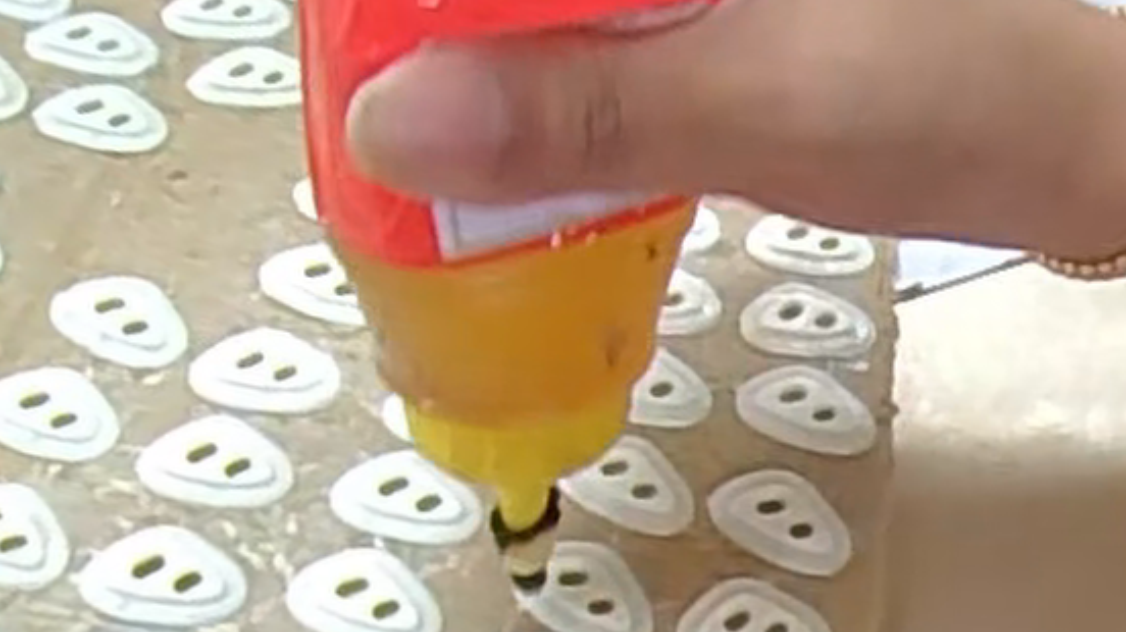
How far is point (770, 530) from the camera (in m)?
0.287
